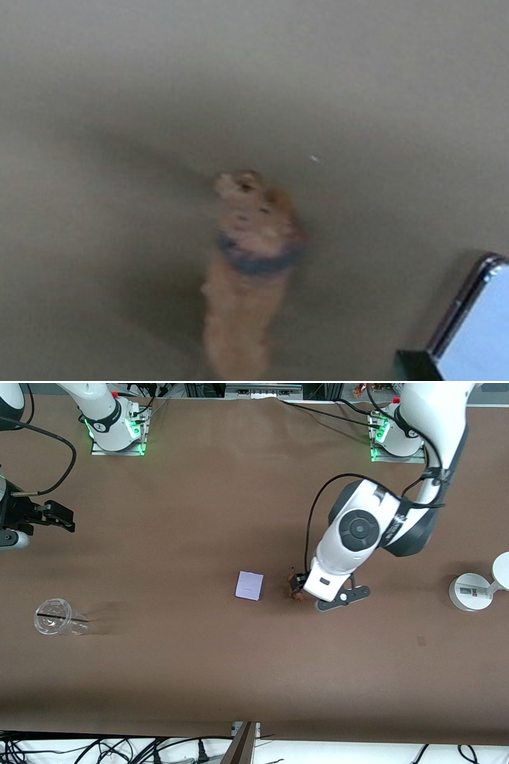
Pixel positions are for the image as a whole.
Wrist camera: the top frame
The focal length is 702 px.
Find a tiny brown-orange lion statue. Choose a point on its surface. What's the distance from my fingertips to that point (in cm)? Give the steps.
Where the fingertips would meet: at (189, 366), depth ≈ 16.4 cm
Tiny brown-orange lion statue: at (251, 302), depth ≈ 27.8 cm
Forward = object depth - fingertip depth = 27.8 - 16.4 = 11.4 cm
Right of the fingertips ≈ 1.8 cm
Down from the fingertips ≈ 1.7 cm
Straight-line distance = √(forward² + right² + down²) = √(11.4² + 1.8² + 1.7²) = 11.7 cm
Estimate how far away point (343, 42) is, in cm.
31.1
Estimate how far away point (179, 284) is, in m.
0.327
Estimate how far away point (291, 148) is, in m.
0.318
